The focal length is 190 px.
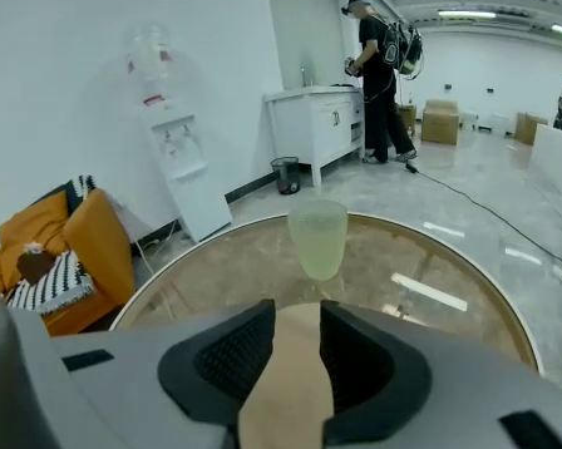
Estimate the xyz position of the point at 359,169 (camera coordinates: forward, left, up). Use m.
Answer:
(1.758, -0.783, 0.544)

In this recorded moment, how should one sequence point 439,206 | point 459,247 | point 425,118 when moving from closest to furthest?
point 459,247
point 439,206
point 425,118

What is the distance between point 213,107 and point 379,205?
1392 mm

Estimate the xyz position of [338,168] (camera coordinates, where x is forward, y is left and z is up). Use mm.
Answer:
(1873, -592, 581)

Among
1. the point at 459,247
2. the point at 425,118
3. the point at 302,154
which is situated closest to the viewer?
the point at 459,247

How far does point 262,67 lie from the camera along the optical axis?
1.337 m

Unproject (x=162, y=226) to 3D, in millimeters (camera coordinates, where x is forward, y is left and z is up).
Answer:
(1291, 866, -22)

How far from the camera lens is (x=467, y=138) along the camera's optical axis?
7.881ft

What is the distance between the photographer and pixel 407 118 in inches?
100.79

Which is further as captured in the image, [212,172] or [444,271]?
[212,172]

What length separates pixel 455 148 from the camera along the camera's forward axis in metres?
1.992

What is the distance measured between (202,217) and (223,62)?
116.8 cm

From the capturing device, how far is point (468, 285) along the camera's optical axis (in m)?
0.216

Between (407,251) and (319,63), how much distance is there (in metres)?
2.596

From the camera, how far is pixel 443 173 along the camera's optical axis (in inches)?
55.82

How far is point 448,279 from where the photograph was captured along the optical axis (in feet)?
0.827

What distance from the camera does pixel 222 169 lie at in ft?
4.825

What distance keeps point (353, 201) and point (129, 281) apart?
1.383 m

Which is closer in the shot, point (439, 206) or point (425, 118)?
point (439, 206)

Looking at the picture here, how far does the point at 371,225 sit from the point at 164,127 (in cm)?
105.2

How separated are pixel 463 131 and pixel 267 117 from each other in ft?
15.483

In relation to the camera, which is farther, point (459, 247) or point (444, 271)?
point (459, 247)

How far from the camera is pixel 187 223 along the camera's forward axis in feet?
3.637
